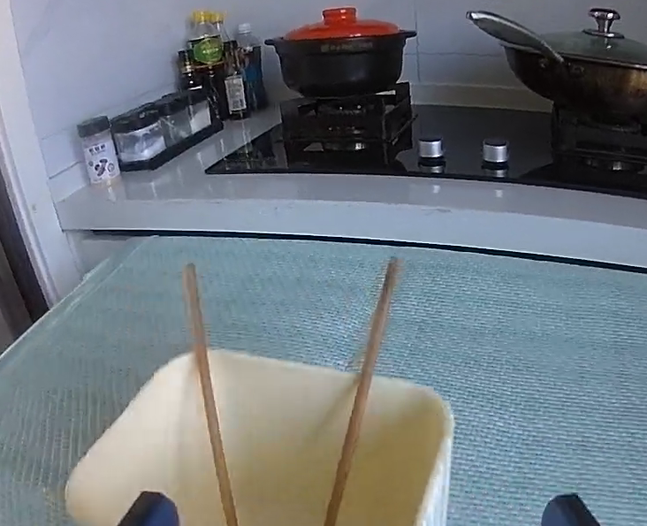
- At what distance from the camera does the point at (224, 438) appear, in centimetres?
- Somewhere near 29.9 cm.
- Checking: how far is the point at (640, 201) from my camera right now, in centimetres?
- Its depth is about 59.3 cm.
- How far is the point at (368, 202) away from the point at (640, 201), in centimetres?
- Close to 34.2 cm.
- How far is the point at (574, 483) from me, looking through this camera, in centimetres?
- Estimated at 32.4 cm.
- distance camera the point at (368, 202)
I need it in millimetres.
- That's 639 mm.
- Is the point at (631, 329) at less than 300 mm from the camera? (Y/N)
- N.
